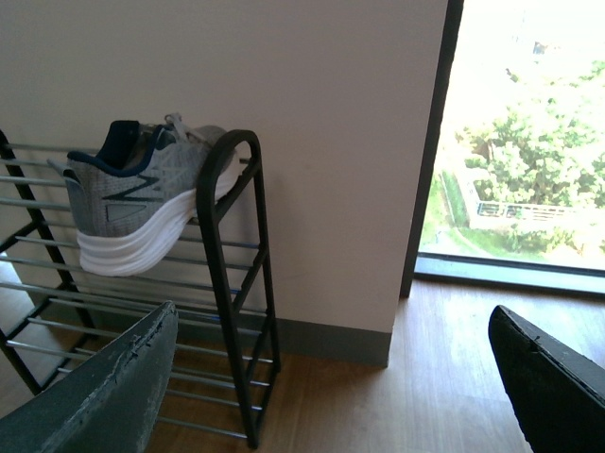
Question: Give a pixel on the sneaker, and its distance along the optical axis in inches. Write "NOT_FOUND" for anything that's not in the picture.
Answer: (143, 202), 14.6 in

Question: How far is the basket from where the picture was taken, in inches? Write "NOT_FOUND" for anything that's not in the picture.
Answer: NOT_FOUND

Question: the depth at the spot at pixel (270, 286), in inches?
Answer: 30.6 in

